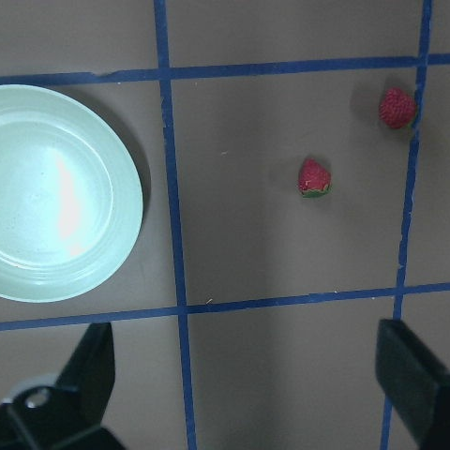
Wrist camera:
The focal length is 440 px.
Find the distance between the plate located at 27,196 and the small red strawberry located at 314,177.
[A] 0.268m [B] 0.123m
A
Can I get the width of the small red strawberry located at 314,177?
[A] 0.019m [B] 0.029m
B
